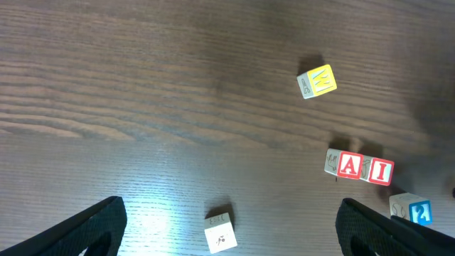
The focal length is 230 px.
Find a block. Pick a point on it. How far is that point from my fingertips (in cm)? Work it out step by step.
Where the fingertips would meet: at (227, 210), depth: about 9.5 cm
Block: at (220, 235), depth: about 25.4 cm
Forward = object depth - fingertip depth = 25.4 - 9.5 = 15.9 cm
Right of the fingertips: about -0.9 cm
Down from the fingertips: about 8.5 cm
Straight-line distance = sqrt(forward^2 + right^2 + down^2) = sqrt(15.9^2 + (-0.9)^2 + 8.5^2) = 18.1 cm
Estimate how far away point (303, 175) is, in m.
0.294
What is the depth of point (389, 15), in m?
0.303
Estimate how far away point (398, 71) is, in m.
0.306
